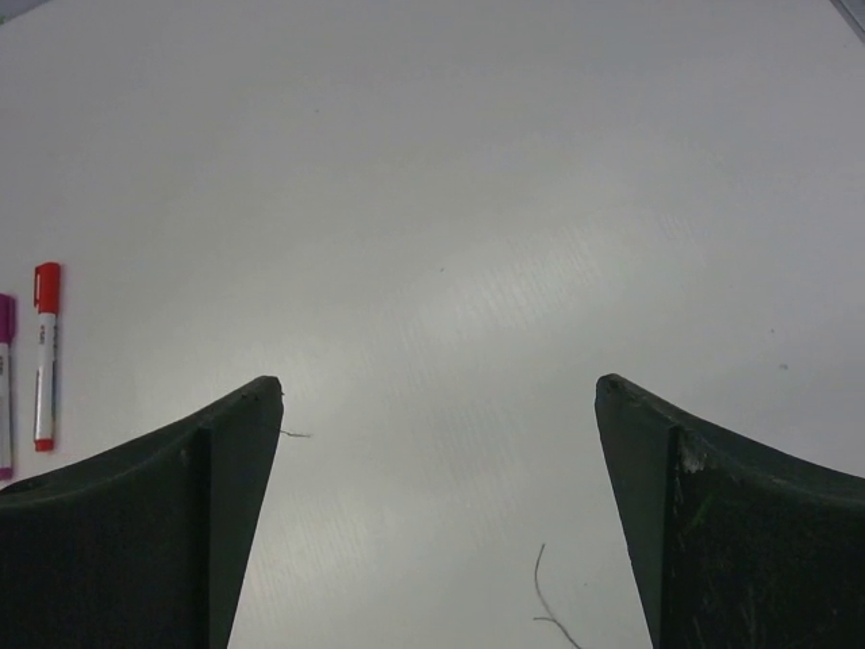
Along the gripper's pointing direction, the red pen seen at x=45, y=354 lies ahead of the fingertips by 14.3 cm.
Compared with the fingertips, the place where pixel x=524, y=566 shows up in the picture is lower.
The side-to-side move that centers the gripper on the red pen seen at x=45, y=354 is 28.4 cm left.
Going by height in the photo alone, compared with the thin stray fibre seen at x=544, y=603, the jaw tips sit higher.
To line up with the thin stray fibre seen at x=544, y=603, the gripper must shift right.
